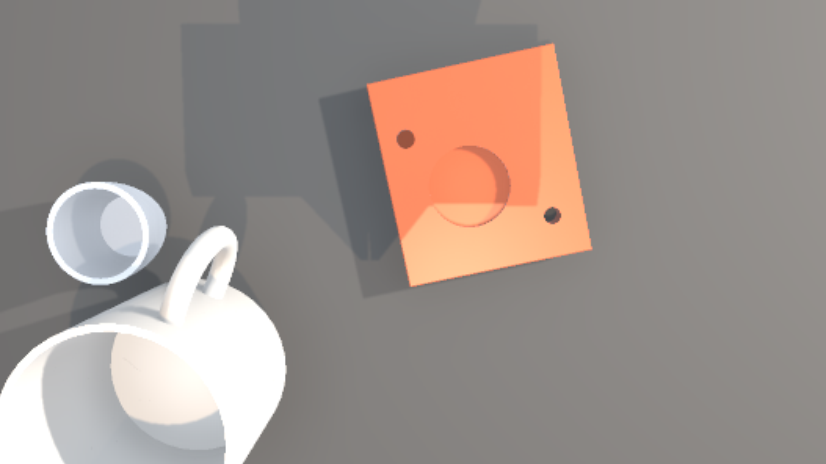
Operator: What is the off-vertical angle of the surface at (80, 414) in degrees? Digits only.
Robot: 0
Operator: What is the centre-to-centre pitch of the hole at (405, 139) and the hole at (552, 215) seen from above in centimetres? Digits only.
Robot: 8
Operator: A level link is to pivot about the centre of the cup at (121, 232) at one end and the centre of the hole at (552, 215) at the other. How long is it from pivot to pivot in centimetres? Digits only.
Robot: 20
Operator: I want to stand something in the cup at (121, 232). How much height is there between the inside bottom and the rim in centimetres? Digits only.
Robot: 4
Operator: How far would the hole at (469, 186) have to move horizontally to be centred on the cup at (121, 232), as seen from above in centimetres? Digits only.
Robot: 17
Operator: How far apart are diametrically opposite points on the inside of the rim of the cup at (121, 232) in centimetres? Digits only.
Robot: 4
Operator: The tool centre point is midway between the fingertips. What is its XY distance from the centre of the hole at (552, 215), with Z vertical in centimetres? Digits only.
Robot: 9
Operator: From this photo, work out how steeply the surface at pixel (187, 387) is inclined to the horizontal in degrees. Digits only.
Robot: 0
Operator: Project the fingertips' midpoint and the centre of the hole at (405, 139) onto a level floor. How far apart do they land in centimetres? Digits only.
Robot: 10
